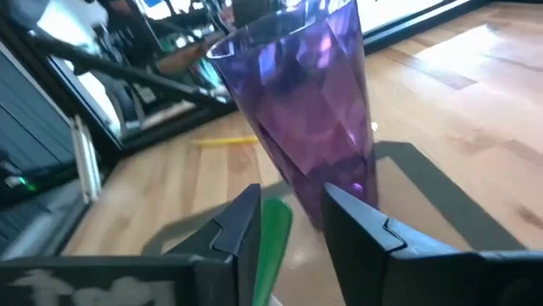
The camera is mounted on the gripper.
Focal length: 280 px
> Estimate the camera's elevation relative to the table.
18.3cm
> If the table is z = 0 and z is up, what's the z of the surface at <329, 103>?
11.5cm
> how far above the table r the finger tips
10.8cm
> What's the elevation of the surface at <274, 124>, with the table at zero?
11.3cm
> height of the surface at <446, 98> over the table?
0.0cm
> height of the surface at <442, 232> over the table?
0.0cm
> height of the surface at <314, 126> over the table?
10.5cm
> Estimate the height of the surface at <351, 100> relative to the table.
10.8cm
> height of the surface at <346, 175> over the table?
6.0cm
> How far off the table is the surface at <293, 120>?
11.4cm
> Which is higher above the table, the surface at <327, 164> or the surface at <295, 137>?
the surface at <295, 137>
